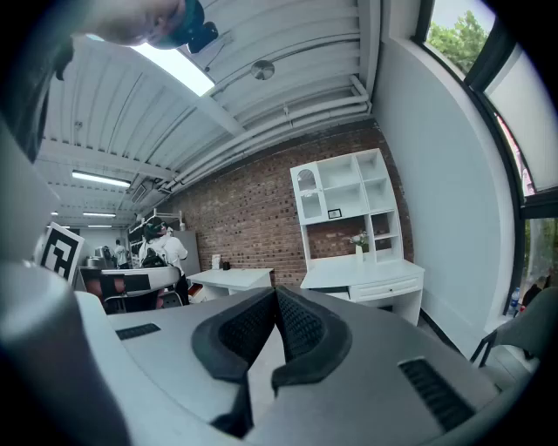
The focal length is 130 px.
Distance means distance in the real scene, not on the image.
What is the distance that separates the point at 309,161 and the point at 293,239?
105.6 centimetres

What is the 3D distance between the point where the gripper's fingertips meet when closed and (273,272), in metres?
1.803

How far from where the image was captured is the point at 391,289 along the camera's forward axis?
71.0cm

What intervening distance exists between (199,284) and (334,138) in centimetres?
278.6

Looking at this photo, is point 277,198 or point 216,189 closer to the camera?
point 277,198

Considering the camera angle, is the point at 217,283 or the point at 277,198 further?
the point at 277,198

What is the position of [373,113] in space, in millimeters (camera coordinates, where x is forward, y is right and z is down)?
(1266, 1348, -1457)

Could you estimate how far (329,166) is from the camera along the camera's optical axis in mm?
1406

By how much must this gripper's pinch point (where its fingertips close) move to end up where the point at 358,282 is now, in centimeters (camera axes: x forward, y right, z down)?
(72.1, 62.4, 42.0)

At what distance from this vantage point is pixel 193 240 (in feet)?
7.397

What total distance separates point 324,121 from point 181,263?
10.143 feet

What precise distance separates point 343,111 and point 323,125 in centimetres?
36.2

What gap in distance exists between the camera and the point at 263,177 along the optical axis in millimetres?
1895

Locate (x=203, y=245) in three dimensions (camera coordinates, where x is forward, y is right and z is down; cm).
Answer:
(232.3, -138.8, 50.2)

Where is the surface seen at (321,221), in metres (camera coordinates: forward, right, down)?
(1.268, 0.453, 0.025)

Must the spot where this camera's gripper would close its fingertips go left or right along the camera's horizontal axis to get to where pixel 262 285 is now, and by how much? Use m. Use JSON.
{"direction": "left", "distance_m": 0.147}

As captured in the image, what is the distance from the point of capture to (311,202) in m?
1.319

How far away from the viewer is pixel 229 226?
2.086 m

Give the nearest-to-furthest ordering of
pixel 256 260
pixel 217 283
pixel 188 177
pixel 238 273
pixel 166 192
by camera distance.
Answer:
pixel 217 283
pixel 238 273
pixel 256 260
pixel 188 177
pixel 166 192

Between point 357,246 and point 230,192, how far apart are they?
1.980m

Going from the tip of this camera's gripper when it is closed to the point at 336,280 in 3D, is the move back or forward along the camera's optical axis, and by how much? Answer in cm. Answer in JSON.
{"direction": "forward", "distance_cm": 86.3}

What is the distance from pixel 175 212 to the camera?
2.787 m

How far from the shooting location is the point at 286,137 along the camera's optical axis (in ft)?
5.700

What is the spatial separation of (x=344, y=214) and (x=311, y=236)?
47.7 cm

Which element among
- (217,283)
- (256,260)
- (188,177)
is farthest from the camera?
(188,177)

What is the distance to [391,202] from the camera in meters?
1.045
